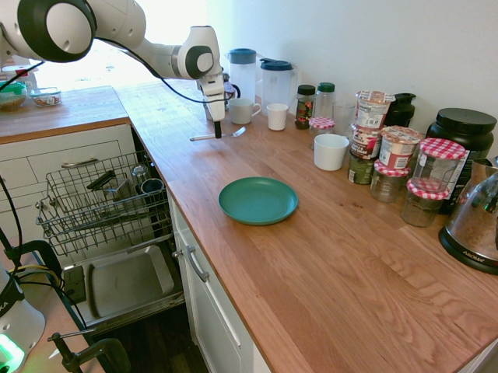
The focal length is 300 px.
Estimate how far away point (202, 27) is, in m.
0.820
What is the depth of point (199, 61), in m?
0.799
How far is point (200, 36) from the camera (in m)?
0.816
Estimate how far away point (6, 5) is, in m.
0.433
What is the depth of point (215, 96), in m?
0.886
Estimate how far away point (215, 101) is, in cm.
88.4
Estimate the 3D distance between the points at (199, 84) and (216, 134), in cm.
18.7
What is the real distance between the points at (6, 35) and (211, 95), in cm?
49.8
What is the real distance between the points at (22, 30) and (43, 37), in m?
0.031
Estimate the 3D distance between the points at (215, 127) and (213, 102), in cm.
14.0
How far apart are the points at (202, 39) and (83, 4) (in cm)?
39.3
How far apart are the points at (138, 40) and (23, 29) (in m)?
0.239
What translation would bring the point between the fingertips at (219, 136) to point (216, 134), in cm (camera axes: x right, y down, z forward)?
-0.6, -0.5, -1.9
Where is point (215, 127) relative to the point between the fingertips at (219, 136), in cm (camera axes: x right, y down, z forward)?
-0.7, -2.3, -3.8
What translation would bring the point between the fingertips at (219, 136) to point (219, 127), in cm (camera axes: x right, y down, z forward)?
0.4, -2.5, -3.7
